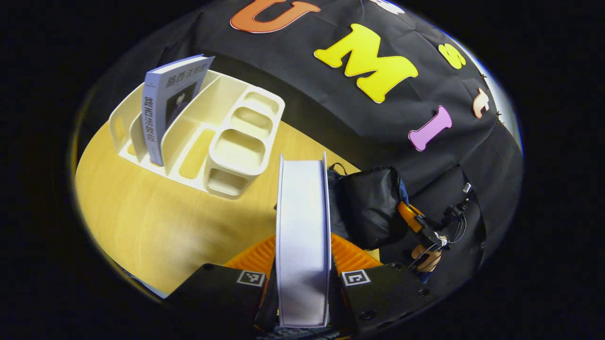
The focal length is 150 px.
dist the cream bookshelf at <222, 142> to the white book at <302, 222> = 21.9 centimeters
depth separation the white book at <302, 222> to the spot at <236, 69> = 30.3 centimeters
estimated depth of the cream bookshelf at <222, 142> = 23.6 centimeters
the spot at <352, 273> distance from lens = 6.2 centimeters
